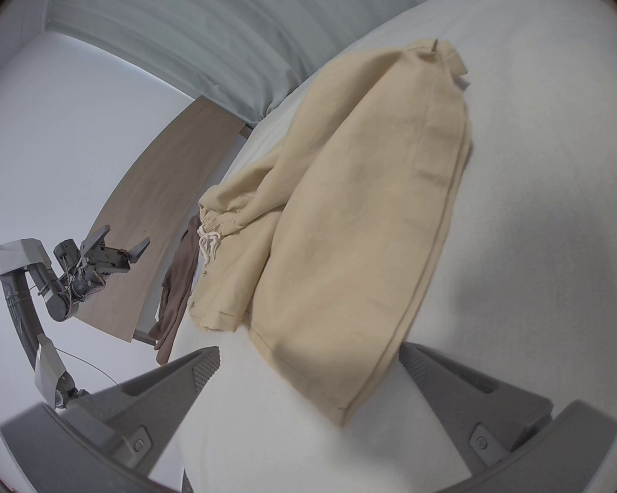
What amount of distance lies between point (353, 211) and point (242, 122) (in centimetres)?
147.5

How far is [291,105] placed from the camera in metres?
0.62

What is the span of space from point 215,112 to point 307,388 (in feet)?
5.02

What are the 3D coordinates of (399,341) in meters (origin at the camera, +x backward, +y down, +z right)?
(-0.072, 0.039, 0.038)

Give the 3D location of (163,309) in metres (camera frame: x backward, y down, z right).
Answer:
(-0.476, 0.185, -0.431)

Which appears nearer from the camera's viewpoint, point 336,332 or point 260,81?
point 336,332

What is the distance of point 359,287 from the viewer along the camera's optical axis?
0.10m

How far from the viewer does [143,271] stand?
0.72 m

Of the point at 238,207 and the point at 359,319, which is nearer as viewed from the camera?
the point at 359,319

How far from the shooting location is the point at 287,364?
4.18 inches

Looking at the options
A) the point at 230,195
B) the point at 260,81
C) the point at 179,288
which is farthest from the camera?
the point at 260,81

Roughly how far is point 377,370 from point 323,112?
14.4 cm

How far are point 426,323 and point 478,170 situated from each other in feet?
0.25

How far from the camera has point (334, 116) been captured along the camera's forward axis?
0.11 meters

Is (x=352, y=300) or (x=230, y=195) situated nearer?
(x=352, y=300)

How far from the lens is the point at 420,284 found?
77 millimetres

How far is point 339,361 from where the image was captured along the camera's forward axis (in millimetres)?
84

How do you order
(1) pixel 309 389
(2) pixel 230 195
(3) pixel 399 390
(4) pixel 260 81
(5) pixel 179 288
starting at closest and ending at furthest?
1. (3) pixel 399 390
2. (1) pixel 309 389
3. (2) pixel 230 195
4. (5) pixel 179 288
5. (4) pixel 260 81

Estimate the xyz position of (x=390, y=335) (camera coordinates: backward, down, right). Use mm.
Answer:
(-75, 38, 35)

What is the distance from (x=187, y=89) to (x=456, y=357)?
169.5cm

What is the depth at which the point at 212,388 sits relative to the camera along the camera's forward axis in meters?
0.16

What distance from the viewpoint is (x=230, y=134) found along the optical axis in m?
1.14

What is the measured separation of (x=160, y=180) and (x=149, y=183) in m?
0.06
